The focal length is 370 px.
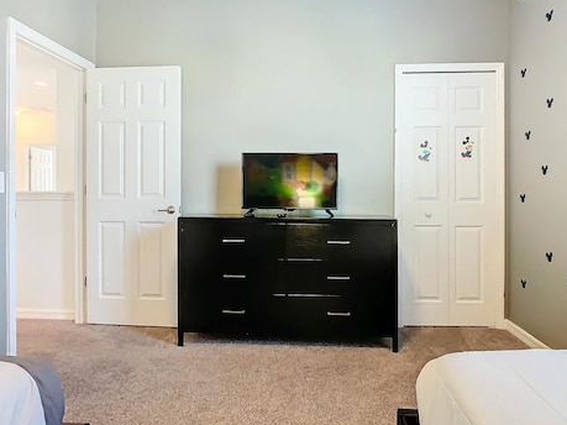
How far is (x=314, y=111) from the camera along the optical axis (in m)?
2.98

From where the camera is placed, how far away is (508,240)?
287 centimetres

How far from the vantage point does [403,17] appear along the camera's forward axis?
9.49 feet

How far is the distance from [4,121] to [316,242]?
2015 mm

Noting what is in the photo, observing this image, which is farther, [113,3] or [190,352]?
[113,3]

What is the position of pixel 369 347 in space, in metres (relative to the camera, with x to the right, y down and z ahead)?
(0.60, 0.93, 2.58)

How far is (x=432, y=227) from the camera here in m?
2.94

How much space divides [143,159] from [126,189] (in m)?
0.27

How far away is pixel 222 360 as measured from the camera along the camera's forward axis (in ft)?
7.99

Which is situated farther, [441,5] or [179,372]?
[441,5]

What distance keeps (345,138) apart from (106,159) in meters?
1.92

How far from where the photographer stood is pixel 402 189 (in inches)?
116

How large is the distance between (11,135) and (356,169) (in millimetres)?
2306

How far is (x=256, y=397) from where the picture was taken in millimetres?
1983

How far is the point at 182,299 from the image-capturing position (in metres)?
2.66

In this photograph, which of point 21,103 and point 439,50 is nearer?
point 439,50

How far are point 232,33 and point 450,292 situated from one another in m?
2.72

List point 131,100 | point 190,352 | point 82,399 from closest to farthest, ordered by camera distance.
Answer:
point 82,399 → point 190,352 → point 131,100

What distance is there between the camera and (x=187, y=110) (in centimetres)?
308

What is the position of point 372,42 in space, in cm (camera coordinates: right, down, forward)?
(71, -136, 292)

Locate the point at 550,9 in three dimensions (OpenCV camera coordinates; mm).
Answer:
(1717, -1308, 2303)

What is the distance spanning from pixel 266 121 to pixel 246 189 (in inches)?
23.9

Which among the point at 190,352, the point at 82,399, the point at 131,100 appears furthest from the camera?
the point at 131,100
